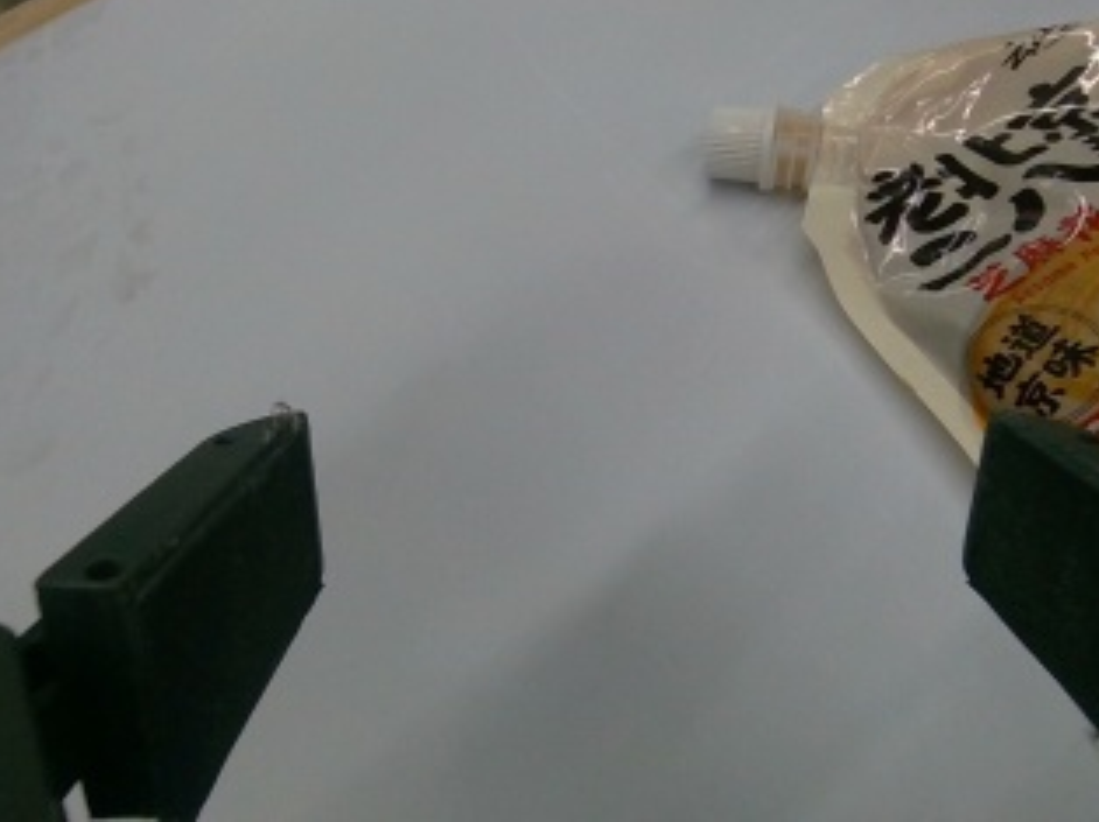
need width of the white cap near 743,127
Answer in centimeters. That'd be about 1.5 cm.
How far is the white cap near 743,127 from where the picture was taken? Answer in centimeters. 18.4 cm.
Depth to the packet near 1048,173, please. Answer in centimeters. Depth: 15.9 cm.
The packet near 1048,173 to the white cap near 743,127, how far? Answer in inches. My estimate is 2.6 in.
